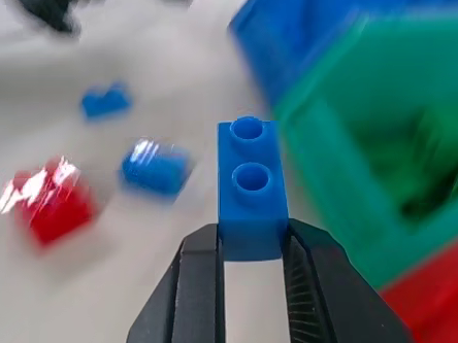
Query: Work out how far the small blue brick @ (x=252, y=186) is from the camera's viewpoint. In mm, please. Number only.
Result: 100
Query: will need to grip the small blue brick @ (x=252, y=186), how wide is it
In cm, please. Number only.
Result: 1.6
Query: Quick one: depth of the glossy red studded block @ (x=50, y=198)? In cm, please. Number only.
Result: 19.1
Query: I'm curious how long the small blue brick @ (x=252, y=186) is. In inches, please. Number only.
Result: 1.4
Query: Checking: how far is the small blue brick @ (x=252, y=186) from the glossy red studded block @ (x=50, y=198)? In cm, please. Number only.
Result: 12.8
